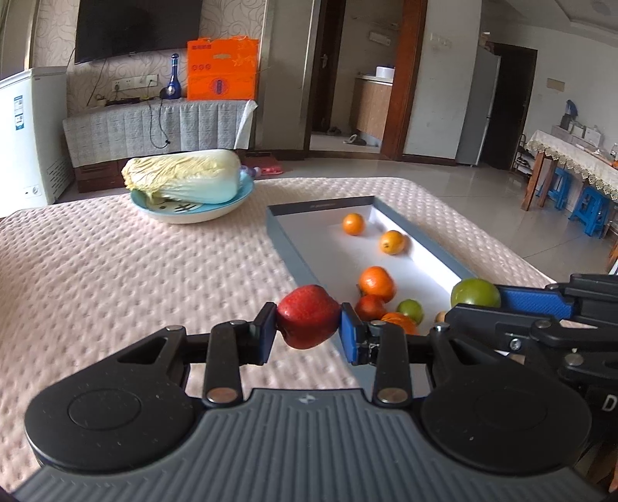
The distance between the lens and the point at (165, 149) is 1.503m.
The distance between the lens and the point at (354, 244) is 0.383m.
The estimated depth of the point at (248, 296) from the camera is 0.284m.
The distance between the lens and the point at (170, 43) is 1.408m.
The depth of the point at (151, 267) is 0.301m.
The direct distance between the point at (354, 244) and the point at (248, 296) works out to 0.166m.
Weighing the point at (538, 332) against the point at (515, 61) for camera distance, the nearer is the point at (538, 332).
